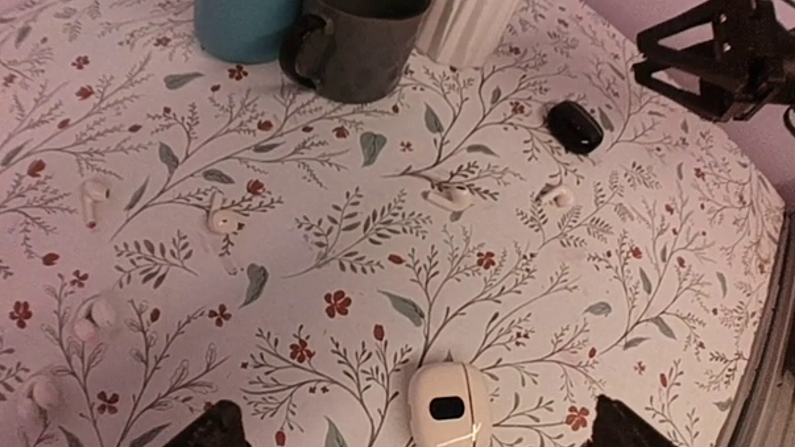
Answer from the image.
Q1. Does the white earbud located at (95,191) lie within pixel columns 0 to width / 2?
1: yes 2: no
A1. 1

Q2. Panning which way, right or left, would be a mistake if you want the white earbud located at (95,191) centred in the shot?
1: right 2: left
A2. 1

